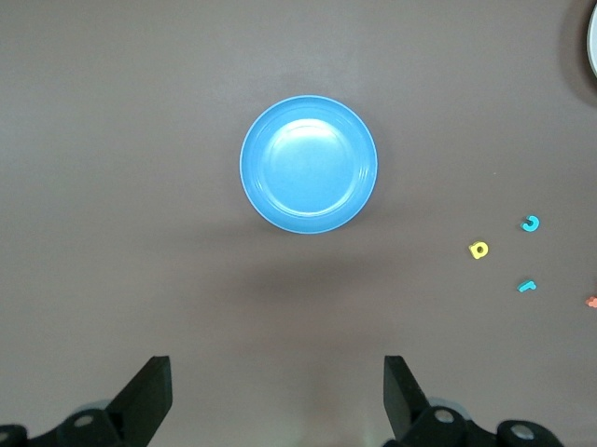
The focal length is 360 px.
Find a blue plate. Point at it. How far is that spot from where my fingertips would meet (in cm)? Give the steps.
Where the fingertips would meet: pixel (278, 364), depth ≈ 16.4 cm
Blue plate: pixel (308, 154), depth ≈ 53.4 cm
Ahead = object depth - fingertip depth = 53.4 - 16.4 = 37.0 cm
Right of the fingertips ≈ 2.0 cm
Down from the fingertips ≈ -17.1 cm
Distance = √(ahead² + right² + down²) = √(37.0² + 2.0² + (-17.1)²) = 40.8 cm
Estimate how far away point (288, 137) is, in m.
0.529
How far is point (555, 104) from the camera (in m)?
0.522
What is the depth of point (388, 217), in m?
0.561
